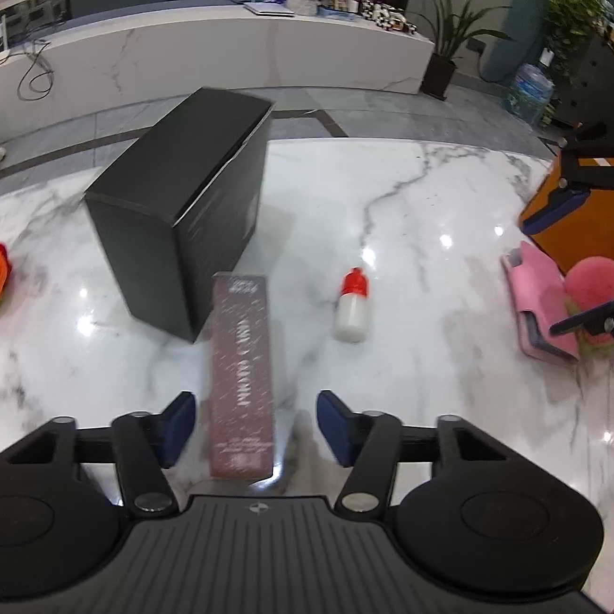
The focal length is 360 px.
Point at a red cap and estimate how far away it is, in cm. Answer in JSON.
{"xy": [354, 283], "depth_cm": 21.2}
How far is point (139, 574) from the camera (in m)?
0.041
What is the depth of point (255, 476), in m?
0.119
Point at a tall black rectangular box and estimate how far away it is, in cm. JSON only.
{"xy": [181, 212], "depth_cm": 11.7}
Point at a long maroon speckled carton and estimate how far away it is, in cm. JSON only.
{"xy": [241, 378], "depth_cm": 13.5}
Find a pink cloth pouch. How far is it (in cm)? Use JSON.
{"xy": [539, 302], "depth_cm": 21.5}
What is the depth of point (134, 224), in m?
0.122
